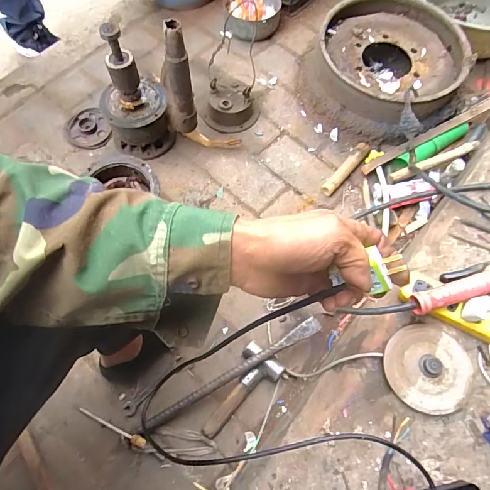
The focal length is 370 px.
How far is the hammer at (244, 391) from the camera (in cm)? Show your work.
Opposite edges: (271, 356), (210, 438)
Physical size parallel to the image plane ≈ 20.8 cm
Size in the image = √((271 − 210)² + (438 − 356)²) = 102 px
Depth = focal length × physical size / size in the image = 370 × 20.8 / 102 = 75.5 cm
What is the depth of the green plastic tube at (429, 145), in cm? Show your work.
Opposite edges: (388, 168), (468, 129)
Physical size parallel to the image plane ≈ 23.3 cm
Size in the image = √((468 − 388)² + (168 − 129)²) = 89 px
Depth = focal length × physical size / size in the image = 370 × 23.3 / 89 = 96.9 cm
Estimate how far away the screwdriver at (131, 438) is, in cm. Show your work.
Opposite edges: (78, 410), (146, 444)
Physical size parallel to the image plane ≈ 14.9 cm
Size in the image = √((146 − 78)² + (444 − 410)²) = 76 px
Depth = focal length × physical size / size in the image = 370 × 14.9 / 76 = 72.5 cm
